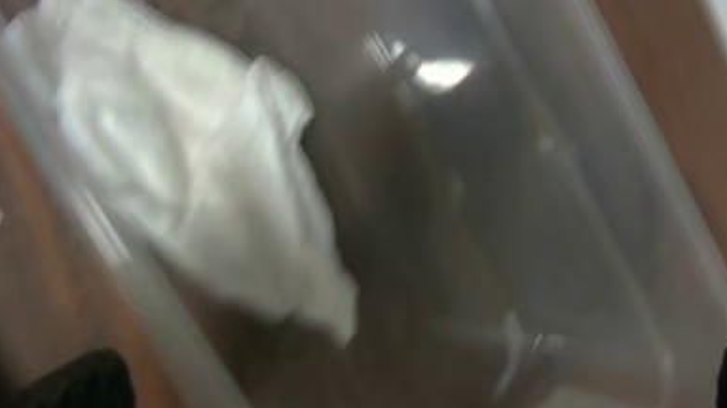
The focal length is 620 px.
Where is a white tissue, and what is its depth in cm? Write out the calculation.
Position in the image: (183, 118)
Endpoints: (139, 225), (280, 68)
Span in the image = √((280 − 139)² + (225 − 68)²) = 211 px
True span ≈ 6.6 cm
Depth = focal length × true span / span in the image = 620 × 6.6 / 211 = 19.4 cm
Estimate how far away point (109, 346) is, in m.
0.190
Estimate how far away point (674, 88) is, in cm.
33.4
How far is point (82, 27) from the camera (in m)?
0.186
